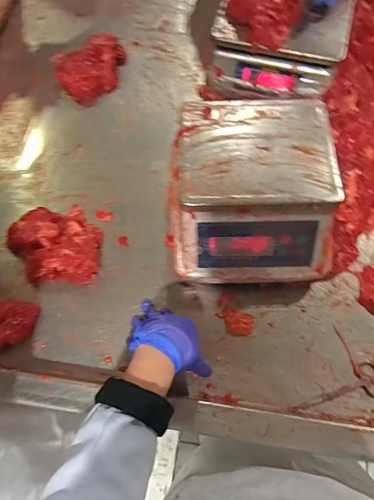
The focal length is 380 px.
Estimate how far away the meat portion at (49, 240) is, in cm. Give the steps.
Edges: (6, 243), (103, 243)
Actual span ≈ 15.5 cm
Span in pixels = 103 - 6 = 97 px
Distance from the camera = focal length * actual span / span in pixels = 380 * 15.5 / 97 = 60.7 cm
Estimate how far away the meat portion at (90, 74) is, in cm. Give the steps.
Edges: (61, 86), (125, 51)
Actual span ≈ 14.5 cm
Span in pixels = sqrt((125 - 61)^2 + (86 - 51)^2) = 73 px
Distance from the camera = focal length * actual span / span in pixels = 380 * 14.5 / 73 = 75.5 cm
